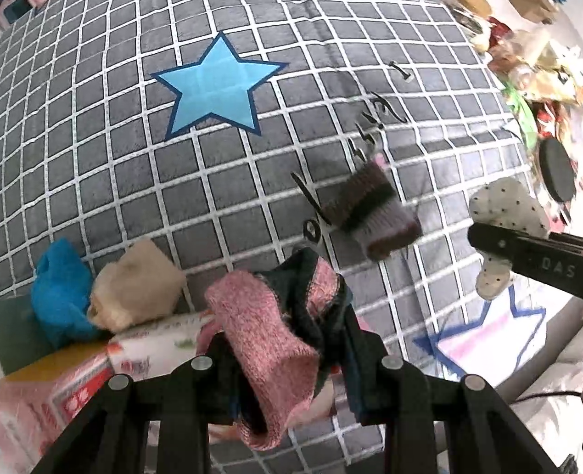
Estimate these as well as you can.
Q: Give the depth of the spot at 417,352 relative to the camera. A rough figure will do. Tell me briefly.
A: About 24cm from the camera.
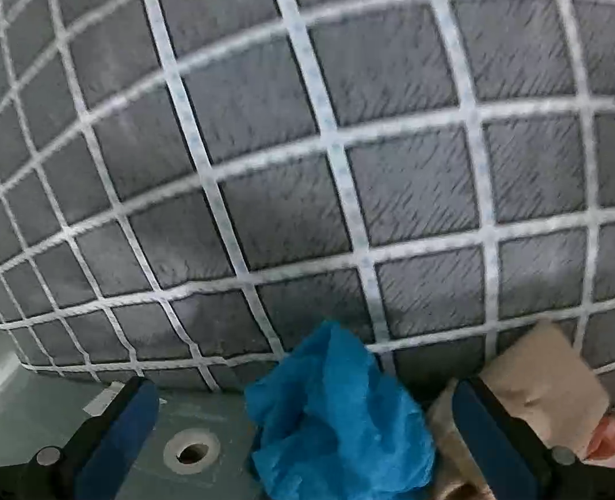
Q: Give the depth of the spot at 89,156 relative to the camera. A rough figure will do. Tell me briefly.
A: About 10cm from the camera.
